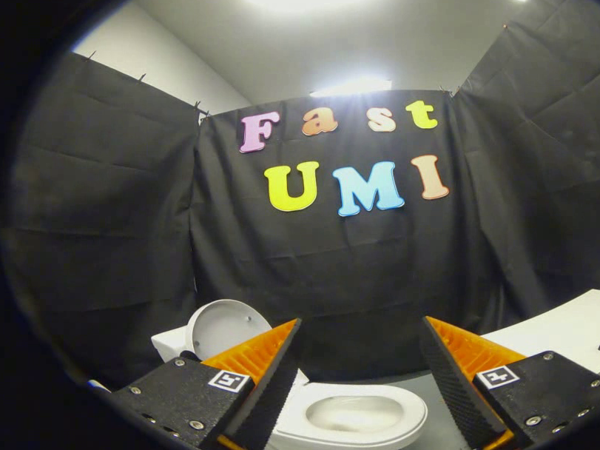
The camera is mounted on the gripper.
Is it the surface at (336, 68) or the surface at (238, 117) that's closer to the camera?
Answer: The surface at (238, 117)
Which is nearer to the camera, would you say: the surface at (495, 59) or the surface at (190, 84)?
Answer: The surface at (495, 59)
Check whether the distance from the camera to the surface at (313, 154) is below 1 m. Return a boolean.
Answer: False
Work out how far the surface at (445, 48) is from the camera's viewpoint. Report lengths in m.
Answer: 1.84 m
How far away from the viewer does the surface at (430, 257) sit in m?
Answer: 1.04 m
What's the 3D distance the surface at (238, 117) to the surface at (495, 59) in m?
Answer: 1.72 m
